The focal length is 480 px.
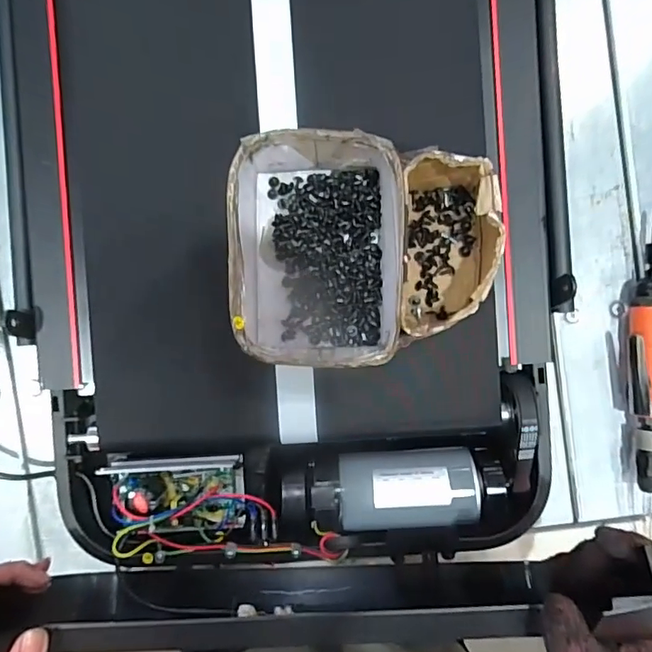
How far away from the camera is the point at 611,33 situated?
1.707ft

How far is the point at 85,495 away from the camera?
489 millimetres

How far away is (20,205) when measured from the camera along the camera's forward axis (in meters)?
0.472

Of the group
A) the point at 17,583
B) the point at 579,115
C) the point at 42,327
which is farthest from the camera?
the point at 579,115

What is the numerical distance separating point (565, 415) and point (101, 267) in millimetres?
516

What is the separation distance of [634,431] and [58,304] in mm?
611

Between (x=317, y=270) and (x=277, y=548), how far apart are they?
27.8 centimetres

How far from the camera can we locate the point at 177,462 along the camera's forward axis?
1.569ft

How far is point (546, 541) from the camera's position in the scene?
1.764ft

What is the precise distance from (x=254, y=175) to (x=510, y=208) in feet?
0.792

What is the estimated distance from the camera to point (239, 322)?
0.382 meters

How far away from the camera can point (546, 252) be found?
1.482ft

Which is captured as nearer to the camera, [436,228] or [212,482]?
[436,228]

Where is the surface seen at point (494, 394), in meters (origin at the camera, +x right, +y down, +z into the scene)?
(0.159, 0.065, 0.453)

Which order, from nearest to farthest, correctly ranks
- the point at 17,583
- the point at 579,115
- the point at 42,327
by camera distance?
the point at 17,583, the point at 42,327, the point at 579,115

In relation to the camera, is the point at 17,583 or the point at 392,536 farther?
the point at 392,536

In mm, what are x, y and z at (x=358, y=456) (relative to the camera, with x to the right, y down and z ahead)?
(32, 131, 481)

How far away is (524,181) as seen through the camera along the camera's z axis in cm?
44.8

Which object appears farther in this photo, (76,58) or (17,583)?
(76,58)

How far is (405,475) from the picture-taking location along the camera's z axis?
45.6cm

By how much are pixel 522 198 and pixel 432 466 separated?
0.878 ft

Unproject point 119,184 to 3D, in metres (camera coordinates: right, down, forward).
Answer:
(-0.217, -0.148, 0.503)

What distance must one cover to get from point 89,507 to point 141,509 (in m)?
0.083
